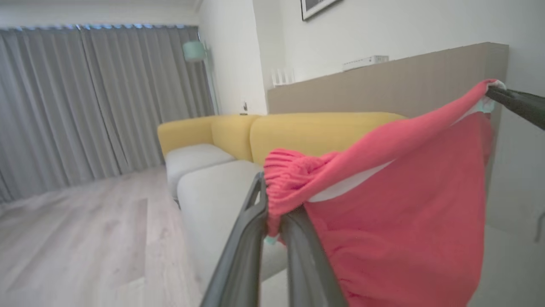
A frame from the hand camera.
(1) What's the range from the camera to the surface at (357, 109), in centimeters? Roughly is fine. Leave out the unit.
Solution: 110
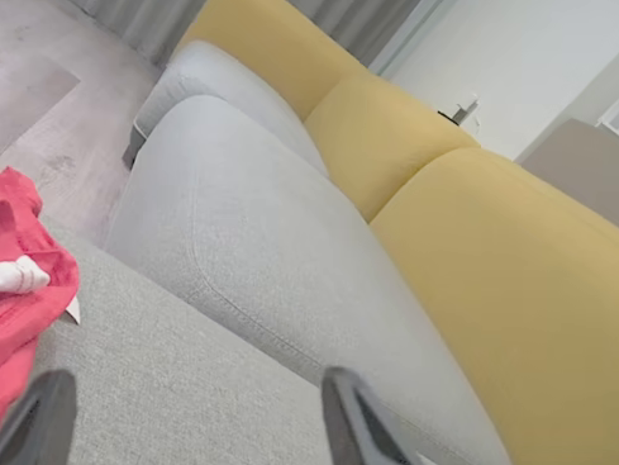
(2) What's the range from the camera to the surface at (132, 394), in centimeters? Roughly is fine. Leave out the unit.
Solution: 29
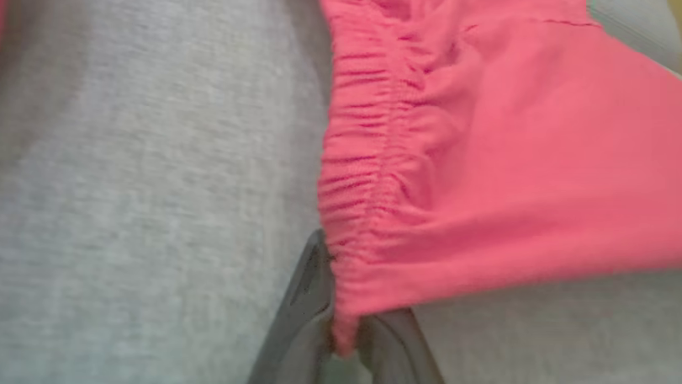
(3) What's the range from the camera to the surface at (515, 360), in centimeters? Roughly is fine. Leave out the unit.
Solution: 11
